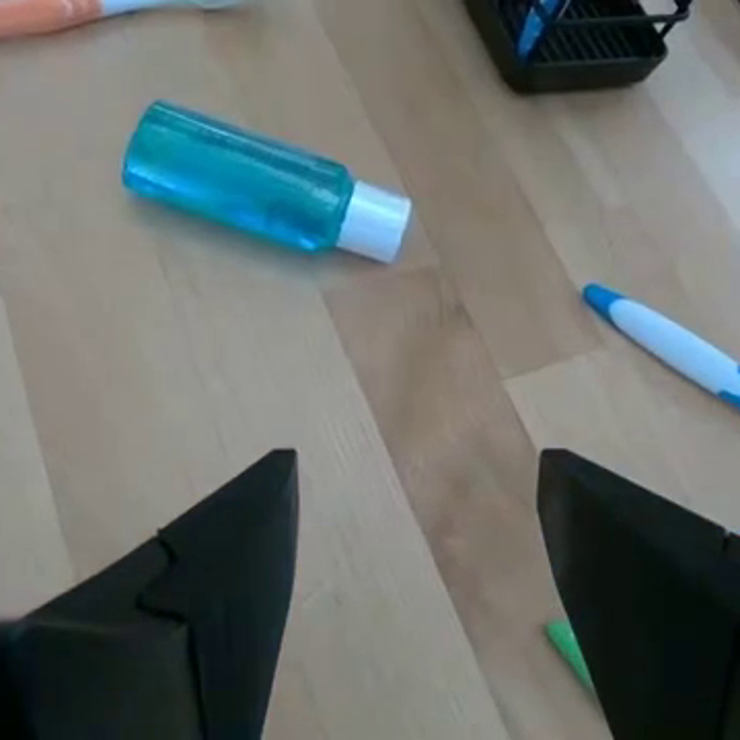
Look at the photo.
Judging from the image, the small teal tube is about 8.9 cm long.
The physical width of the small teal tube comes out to 3.1 cm.
